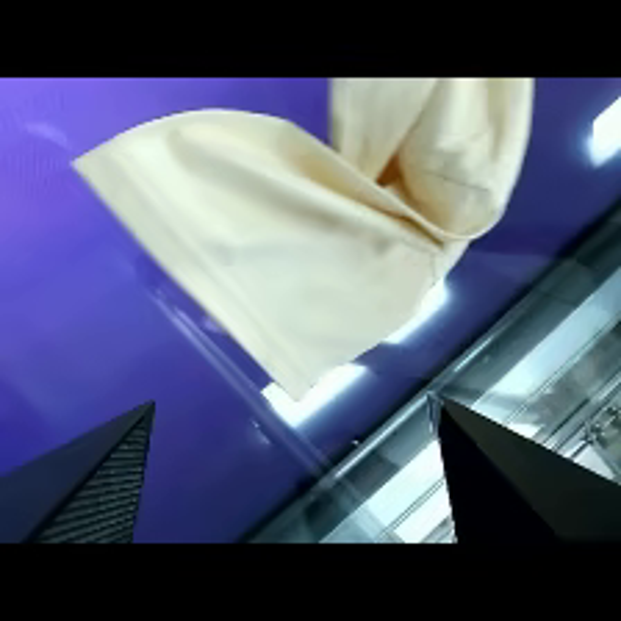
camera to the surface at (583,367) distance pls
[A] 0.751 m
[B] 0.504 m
B
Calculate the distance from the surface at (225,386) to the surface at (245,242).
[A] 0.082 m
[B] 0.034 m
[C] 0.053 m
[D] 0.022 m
A
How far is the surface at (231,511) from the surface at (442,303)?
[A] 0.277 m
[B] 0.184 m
B
